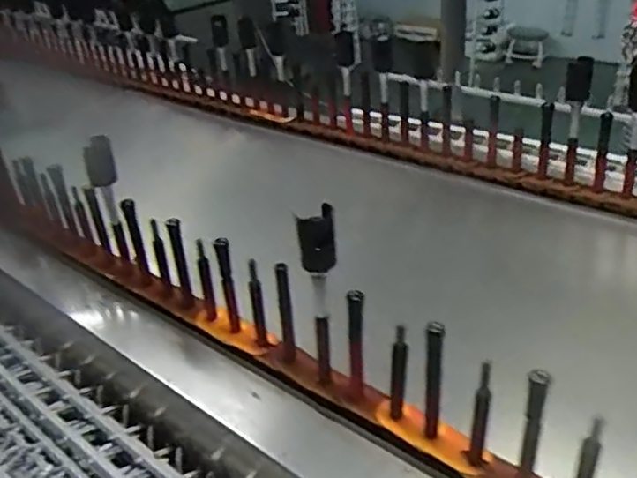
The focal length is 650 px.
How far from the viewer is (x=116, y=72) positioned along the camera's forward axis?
2545mm

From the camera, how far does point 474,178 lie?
1317 mm

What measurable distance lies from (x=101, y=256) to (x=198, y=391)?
0.372 meters

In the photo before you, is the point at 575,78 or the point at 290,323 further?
the point at 575,78

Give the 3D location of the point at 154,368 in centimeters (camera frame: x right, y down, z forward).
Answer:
(-23.0, 18.1, 91.7)

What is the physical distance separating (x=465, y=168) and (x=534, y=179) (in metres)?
0.154

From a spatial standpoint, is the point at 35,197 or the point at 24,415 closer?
the point at 24,415

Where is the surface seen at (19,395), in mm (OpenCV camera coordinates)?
(-468, 245, 1025)

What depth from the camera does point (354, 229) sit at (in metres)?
1.406

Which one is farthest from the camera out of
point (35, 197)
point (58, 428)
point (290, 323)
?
point (35, 197)

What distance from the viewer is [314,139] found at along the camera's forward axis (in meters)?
1.577

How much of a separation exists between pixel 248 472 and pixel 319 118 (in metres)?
0.977

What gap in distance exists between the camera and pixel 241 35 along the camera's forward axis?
1.656 metres

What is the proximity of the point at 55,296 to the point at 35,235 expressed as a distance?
192 millimetres

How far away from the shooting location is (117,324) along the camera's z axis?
1015 mm

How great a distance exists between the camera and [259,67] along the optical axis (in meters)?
1.755

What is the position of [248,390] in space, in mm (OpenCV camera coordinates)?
(-90, 194, 838)

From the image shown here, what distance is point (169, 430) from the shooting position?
0.935 metres

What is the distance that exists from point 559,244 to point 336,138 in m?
0.622

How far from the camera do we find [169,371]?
2.981 ft

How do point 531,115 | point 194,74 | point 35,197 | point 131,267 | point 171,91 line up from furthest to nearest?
point 194,74 > point 171,91 > point 531,115 > point 35,197 > point 131,267

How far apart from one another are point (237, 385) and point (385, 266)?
46.7 centimetres
